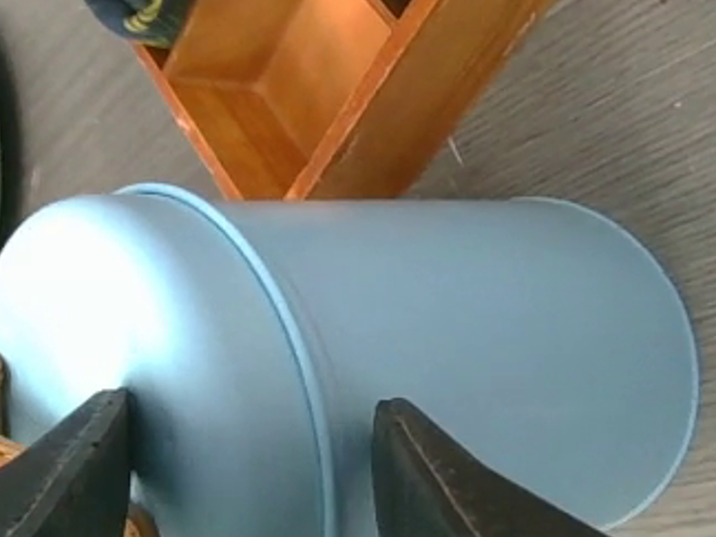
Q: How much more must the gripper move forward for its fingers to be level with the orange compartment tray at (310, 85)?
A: 198 millimeters forward.
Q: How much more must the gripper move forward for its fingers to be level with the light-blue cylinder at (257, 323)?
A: 12 millimeters forward.
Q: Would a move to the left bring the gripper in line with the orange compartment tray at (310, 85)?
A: no
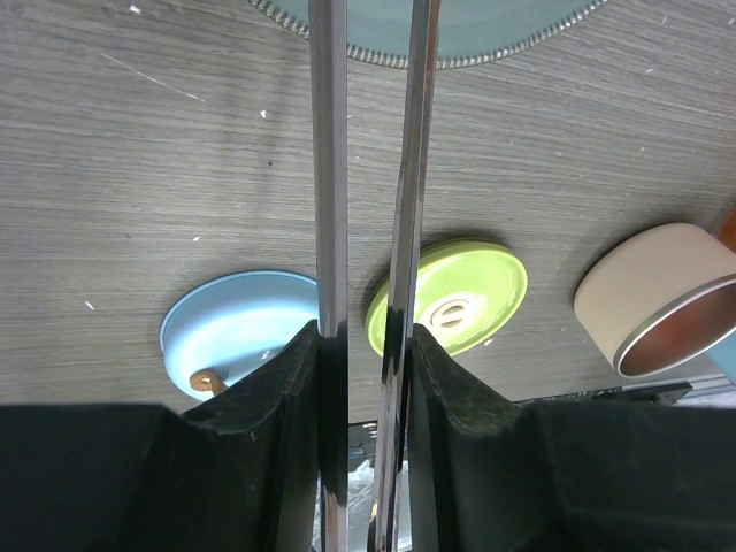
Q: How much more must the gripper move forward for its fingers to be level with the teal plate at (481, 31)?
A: 96 millimeters forward.
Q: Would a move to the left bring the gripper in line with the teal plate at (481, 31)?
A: no
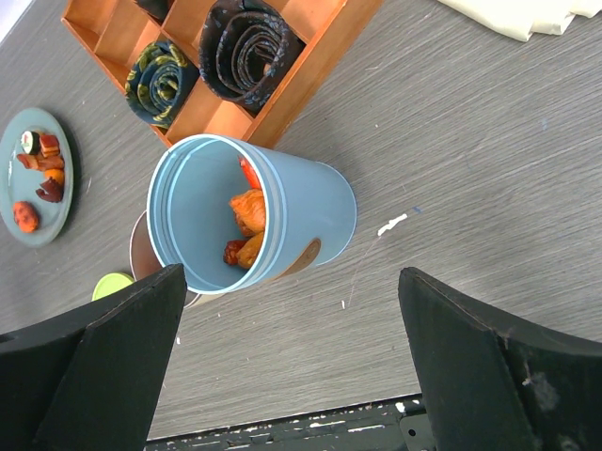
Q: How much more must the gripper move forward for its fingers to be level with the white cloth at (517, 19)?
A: 210 millimeters forward.
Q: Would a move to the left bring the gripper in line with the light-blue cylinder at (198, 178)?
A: yes
